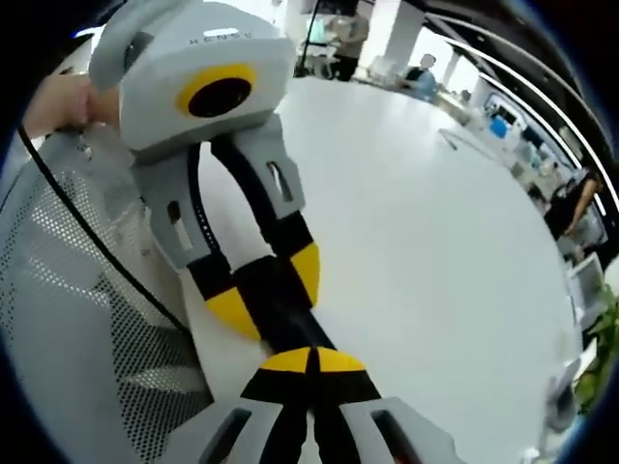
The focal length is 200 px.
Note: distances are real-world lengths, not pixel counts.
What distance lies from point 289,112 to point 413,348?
404 millimetres

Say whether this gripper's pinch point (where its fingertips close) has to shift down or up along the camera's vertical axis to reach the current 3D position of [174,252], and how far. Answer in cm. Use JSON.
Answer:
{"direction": "up", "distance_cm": 5.3}

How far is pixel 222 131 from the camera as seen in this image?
0.082 m

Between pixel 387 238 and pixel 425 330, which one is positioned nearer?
pixel 425 330

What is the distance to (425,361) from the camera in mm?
136

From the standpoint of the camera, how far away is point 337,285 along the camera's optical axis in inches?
6.35

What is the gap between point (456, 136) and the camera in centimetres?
50.0

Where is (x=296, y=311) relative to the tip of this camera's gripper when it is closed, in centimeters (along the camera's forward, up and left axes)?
(0.0, 1.4, 2.2)

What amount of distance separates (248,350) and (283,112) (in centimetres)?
37.7

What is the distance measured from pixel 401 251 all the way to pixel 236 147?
0.171 metres

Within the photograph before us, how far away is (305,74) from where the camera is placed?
4.997 feet

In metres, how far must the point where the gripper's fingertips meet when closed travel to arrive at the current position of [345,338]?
0.022

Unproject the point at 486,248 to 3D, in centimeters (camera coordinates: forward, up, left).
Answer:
(22.3, -0.1, -26.2)

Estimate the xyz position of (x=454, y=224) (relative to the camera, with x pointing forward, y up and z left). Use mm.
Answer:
(231, 33, -196)

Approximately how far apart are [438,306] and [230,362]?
0.186 metres

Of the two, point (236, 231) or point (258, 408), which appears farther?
point (236, 231)

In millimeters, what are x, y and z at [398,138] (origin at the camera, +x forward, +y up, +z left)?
(337, 219, -173)

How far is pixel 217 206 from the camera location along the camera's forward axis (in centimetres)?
18.1

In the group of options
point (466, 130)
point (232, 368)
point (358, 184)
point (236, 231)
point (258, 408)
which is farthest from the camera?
point (466, 130)

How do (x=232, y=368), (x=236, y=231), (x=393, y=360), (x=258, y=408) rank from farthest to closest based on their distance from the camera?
(x=236, y=231) > (x=393, y=360) > (x=232, y=368) > (x=258, y=408)

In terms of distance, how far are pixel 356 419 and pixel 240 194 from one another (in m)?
0.202

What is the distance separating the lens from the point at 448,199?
0.259m

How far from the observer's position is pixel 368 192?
0.742ft

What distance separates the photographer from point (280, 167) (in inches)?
4.21

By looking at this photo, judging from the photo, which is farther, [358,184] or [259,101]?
[358,184]

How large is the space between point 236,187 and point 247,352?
0.160 metres

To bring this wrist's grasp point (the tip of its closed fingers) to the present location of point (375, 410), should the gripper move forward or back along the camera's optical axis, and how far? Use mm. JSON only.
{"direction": "back", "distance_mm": 82}
